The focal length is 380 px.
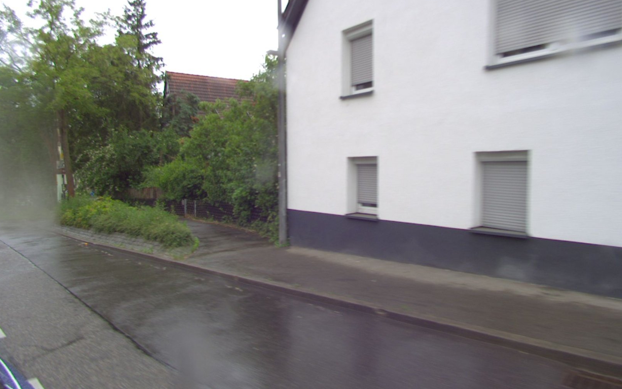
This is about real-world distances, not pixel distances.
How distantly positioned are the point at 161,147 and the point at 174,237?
14414 mm

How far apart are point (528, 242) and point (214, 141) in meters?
11.1

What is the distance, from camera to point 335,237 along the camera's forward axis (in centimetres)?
757

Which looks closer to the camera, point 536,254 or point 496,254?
point 536,254

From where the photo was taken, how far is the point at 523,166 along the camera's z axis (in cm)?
518

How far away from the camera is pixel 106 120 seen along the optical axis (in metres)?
28.0

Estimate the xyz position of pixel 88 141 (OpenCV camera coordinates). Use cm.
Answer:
(-1599, -367, 2791)

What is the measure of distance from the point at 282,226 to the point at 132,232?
193 inches

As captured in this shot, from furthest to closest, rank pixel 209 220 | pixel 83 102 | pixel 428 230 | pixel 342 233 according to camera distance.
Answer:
1. pixel 83 102
2. pixel 209 220
3. pixel 342 233
4. pixel 428 230

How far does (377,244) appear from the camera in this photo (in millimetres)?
6811

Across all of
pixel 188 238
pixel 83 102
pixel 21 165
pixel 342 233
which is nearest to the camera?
pixel 342 233

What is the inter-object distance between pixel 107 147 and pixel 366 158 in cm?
2214

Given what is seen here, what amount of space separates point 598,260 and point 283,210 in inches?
261

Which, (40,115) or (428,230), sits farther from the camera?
(40,115)

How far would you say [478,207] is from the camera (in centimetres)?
550

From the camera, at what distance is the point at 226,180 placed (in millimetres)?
14245

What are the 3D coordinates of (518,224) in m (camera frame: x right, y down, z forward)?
(2.87, 0.40, 5.27)

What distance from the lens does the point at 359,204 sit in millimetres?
7469

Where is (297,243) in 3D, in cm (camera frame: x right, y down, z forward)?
(-30, 104, 850)

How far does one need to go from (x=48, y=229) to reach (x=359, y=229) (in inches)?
682

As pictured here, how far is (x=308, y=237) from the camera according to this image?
8254mm

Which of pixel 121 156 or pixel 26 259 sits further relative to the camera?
pixel 121 156

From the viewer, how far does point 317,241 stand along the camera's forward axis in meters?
8.02
